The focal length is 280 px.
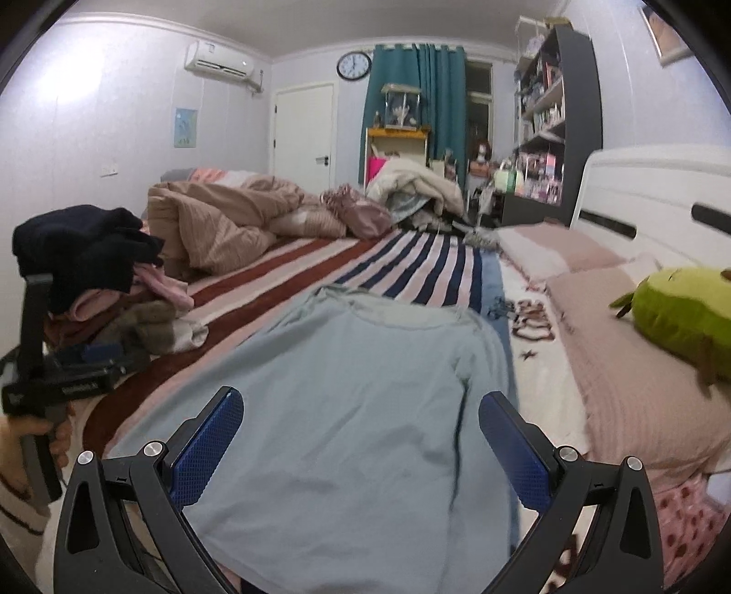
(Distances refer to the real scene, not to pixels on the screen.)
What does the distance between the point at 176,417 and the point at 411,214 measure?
1910mm

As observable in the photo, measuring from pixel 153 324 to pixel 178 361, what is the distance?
79 millimetres

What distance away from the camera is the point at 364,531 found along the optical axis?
0.617ft

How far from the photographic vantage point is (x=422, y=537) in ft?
0.574

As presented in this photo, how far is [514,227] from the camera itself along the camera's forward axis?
46.91 inches

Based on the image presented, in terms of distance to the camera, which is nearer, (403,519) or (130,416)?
(403,519)

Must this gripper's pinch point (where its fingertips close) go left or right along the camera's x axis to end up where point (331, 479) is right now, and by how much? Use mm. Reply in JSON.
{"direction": "left", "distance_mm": 27}

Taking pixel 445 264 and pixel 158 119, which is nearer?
pixel 445 264

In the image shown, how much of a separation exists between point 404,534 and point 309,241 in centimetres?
104.0

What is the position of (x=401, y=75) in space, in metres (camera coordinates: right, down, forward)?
(0.478, -2.571, 2.243)

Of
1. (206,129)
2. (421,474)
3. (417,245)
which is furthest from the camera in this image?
(206,129)

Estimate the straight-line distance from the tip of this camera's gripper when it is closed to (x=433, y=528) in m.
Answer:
0.172

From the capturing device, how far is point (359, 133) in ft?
9.152

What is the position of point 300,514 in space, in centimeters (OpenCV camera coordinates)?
(-5.2, 18.3, 20.0)

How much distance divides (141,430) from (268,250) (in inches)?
32.02

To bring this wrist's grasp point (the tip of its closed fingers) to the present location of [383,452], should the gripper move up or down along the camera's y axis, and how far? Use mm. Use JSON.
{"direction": "down", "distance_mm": 111}

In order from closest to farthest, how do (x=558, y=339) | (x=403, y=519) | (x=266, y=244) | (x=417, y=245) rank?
(x=403, y=519) → (x=558, y=339) → (x=266, y=244) → (x=417, y=245)

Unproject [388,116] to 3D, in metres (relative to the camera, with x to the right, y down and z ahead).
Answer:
(0.320, -2.069, 2.468)

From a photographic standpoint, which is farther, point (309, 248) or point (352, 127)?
point (352, 127)

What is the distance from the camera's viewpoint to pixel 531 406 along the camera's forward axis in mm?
329

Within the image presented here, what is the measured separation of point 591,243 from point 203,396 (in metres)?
1.248

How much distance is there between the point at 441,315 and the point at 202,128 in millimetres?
3019

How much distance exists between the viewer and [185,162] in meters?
2.089

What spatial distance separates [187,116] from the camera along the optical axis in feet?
6.156

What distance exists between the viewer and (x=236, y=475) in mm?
228

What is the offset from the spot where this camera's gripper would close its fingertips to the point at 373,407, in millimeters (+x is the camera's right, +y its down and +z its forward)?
(17, 81, 199)

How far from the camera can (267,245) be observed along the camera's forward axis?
3.040ft
